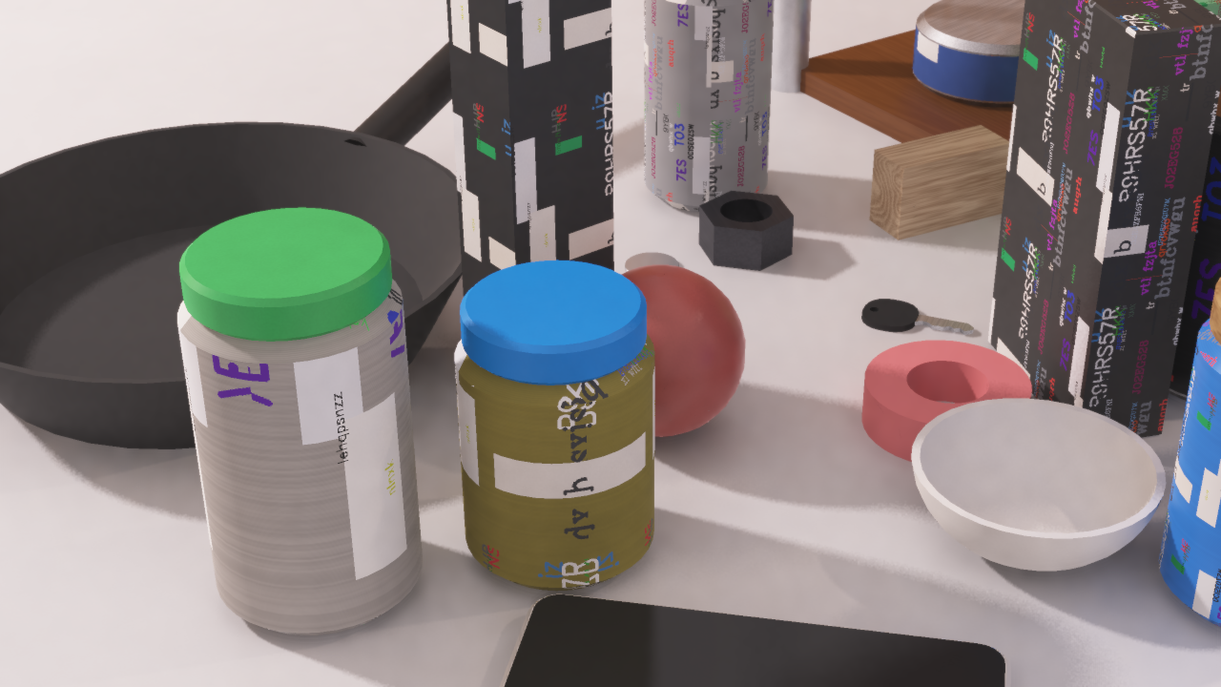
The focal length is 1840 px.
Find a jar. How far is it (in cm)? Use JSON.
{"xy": [301, 418], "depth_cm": 56.9}
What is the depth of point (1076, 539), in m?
0.612
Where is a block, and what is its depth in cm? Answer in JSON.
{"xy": [939, 181], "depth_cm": 86.1}
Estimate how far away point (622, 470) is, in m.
0.617
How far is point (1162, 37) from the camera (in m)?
0.630
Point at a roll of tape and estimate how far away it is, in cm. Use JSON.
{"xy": [930, 379], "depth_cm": 73.8}
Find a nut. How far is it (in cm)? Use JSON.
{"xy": [746, 230], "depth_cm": 83.2}
